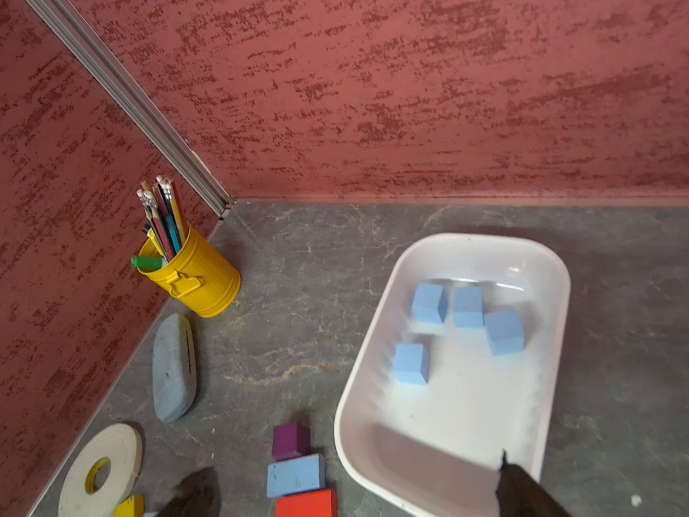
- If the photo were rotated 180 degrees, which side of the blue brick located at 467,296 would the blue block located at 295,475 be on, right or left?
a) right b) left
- a)
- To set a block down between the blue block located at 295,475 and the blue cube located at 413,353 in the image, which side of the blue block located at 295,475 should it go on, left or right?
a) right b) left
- a)
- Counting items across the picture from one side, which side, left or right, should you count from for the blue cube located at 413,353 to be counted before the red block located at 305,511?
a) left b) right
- b)
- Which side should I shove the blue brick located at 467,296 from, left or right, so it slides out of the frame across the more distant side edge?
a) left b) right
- b)
